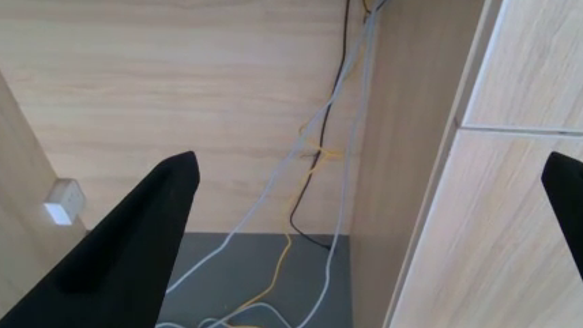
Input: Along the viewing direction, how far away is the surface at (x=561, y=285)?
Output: Somewhere near 0.483 m.
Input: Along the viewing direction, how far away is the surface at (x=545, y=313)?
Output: Somewhere near 0.536 m.
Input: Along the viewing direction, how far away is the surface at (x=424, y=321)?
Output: Somewhere near 0.583 m.
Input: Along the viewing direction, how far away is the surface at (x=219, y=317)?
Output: Somewhere near 1.207 m.
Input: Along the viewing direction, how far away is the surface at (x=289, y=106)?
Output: Somewhere near 1.045 m.
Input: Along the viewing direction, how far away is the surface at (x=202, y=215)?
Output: Somewhere near 1.344 m.
